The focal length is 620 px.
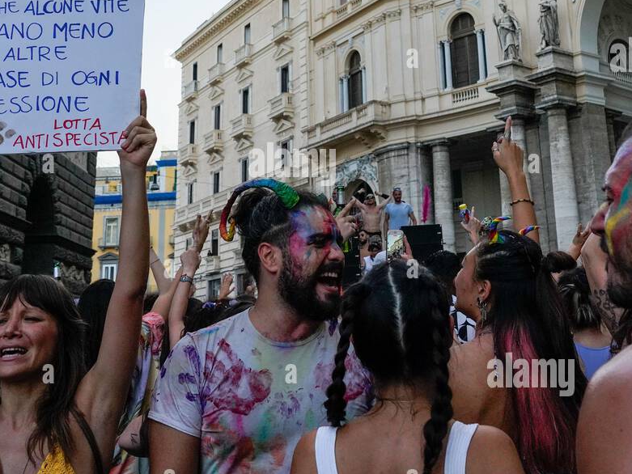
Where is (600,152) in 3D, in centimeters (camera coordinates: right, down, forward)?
(869, -261, 1933)

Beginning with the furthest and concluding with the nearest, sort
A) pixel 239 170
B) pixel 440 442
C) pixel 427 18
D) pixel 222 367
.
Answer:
pixel 239 170 > pixel 427 18 > pixel 222 367 > pixel 440 442

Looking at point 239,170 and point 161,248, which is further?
point 161,248

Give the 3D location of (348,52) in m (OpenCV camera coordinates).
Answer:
(1.35, -7.72, 25.83)

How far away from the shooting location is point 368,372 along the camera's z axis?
2147 millimetres

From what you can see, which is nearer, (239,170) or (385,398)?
(385,398)

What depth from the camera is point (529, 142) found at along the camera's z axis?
20.5 metres

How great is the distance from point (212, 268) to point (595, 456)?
31.6 m

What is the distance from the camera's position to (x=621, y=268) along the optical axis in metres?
1.63

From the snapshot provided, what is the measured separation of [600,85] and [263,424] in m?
20.8

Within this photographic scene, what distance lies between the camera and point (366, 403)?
2.12 metres

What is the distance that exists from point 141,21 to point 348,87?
77.1 feet

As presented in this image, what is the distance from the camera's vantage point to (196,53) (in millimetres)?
38031

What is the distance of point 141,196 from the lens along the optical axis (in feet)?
7.33

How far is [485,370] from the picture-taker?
95.7 inches

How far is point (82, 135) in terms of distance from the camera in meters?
2.82

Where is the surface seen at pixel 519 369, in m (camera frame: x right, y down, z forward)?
(0.77, 0.50, 2.43)

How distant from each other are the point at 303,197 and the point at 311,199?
4 centimetres

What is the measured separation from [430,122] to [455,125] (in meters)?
0.97

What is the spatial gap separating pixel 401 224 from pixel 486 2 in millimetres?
13883

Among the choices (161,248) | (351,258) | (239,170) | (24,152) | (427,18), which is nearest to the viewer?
(24,152)

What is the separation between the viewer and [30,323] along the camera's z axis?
87.4 inches

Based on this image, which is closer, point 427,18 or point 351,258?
point 351,258
